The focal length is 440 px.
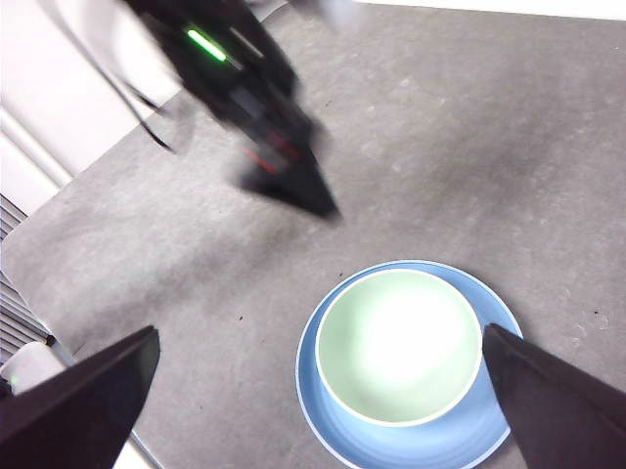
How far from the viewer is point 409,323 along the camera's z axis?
0.425 meters

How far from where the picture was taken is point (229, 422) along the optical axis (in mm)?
423

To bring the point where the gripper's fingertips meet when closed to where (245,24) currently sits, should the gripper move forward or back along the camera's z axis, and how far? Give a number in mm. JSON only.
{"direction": "forward", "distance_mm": 147}

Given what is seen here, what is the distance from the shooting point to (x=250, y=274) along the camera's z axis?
52.6 cm

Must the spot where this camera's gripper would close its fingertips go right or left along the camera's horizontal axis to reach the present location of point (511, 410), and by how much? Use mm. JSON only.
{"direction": "right", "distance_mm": 45}

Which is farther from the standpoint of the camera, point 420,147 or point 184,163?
point 184,163

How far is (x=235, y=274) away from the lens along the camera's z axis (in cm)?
53.3

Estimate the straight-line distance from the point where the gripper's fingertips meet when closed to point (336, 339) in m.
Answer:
0.283

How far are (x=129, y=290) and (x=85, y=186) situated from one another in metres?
0.284

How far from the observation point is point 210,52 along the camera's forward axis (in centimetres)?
26.4

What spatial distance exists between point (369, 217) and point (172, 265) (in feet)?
0.860

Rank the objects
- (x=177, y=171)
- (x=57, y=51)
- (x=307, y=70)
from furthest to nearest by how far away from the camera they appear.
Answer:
1. (x=57, y=51)
2. (x=307, y=70)
3. (x=177, y=171)

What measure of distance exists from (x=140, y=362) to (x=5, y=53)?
4.577ft

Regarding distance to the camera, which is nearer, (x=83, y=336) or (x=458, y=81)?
(x=83, y=336)

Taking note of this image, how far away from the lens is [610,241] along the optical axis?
42.2cm

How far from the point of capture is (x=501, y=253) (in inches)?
17.67

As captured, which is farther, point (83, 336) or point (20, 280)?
point (20, 280)

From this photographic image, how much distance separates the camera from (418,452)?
35.6cm

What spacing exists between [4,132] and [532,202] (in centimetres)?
138.5

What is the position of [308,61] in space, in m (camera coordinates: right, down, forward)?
(-0.022, -0.309, 0.793)

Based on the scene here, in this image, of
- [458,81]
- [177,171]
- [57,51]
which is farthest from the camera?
[57,51]

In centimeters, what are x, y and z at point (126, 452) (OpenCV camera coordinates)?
(-19.2, 21.8, 43.8)

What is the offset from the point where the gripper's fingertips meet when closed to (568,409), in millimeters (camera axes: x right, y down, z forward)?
(47, 5, -37)

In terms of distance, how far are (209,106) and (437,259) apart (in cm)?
28.7

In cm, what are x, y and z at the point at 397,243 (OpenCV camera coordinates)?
(8.6, 1.2, 49.2)

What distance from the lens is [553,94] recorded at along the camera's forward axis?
0.564 meters

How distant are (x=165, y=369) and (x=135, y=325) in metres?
0.082
